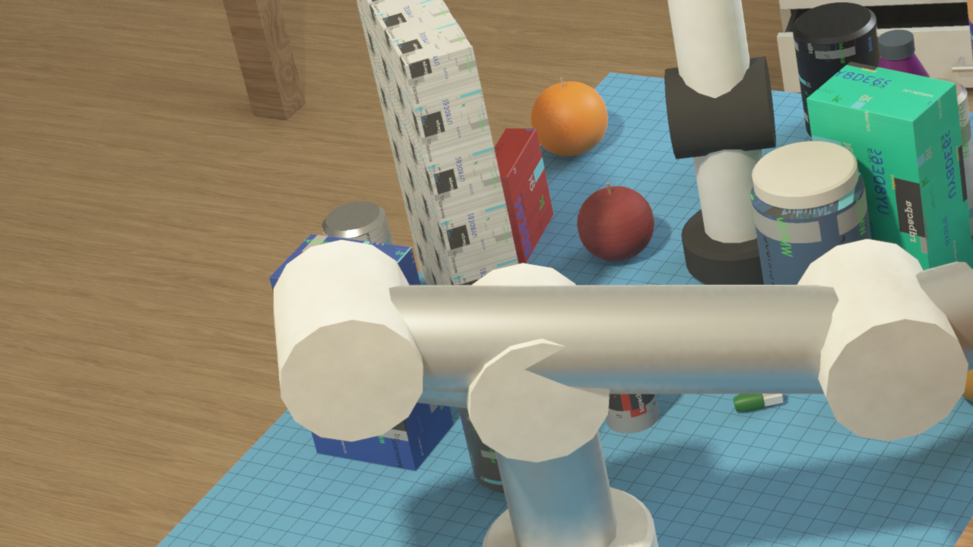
Q: distance between the box at pixel (524,188) and the plug at pixel (755,401)? Use feet. No need to be exact. Say it as you would aloud. Answer: one foot
So how far away from us is the box at pixel (524,188) in this picture? Use feet. No need to be exact. Say it as you would aloud. Answer: seven feet
Guess how far the plug at pixel (755,401) is from the lens. Use feet. No need to be exact. Say it as you would aloud. Answer: seven feet
Could you estimate how far pixel (749,250) is from the camera? Use feet. No need to be exact. Say it as you would aloud. Answer: seven feet
the depth at pixel (188,122)? Use feet. No need to be exact. Say it as you would aloud. Answer: fourteen feet
Pixel (49,168) nearer to the lens than pixel (425,413)? Answer: no
is the camera less than 5.9 feet away from pixel (175,492) Answer: no
How far is pixel (49,168) to pixel (678,379)? Use feet. No need to be exact. Say it as you would aloud. Answer: nine feet
